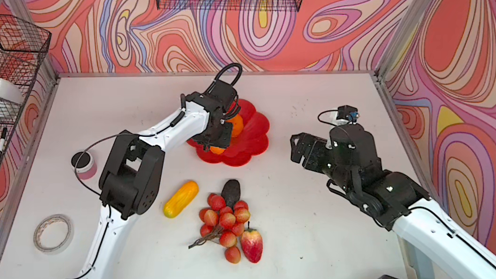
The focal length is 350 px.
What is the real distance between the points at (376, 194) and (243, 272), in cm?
41.7
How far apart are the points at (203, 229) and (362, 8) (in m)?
0.83
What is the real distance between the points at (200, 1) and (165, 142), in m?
0.60
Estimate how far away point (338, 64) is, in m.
1.27
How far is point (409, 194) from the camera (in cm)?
53.3
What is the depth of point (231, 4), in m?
1.09
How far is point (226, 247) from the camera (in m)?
0.81
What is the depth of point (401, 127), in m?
1.15
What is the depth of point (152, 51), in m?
1.21
